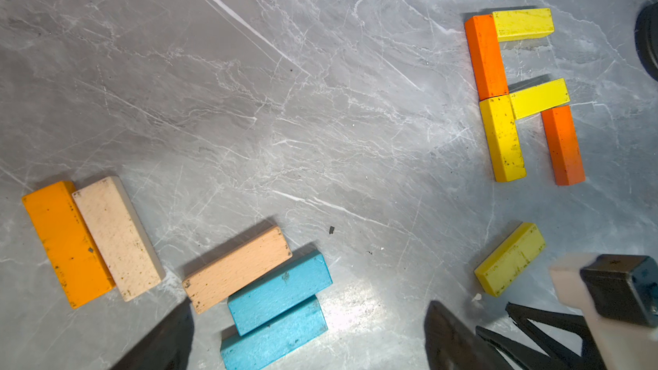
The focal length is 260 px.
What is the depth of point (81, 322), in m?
0.208
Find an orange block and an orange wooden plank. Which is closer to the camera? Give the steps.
Orange block: pixel (82, 273), depth: about 19.8 cm
Orange wooden plank: pixel (480, 26), depth: about 30.1 cm
Compare the depths: 19.8 < 30.1
Answer: orange block
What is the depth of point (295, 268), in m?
0.234
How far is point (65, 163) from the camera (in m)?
0.213
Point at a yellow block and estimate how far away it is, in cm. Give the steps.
Location: (504, 265)
Edge pixels: (482, 287), (538, 230)
Apparent size = sqrt((538 - 482)^2 + (287 - 230)^2) = 80 px
Physical size: about 9.4 cm
Distance from the camera = focal length * physical size / apparent size = 260 * 9.4 / 80 = 30.6 cm
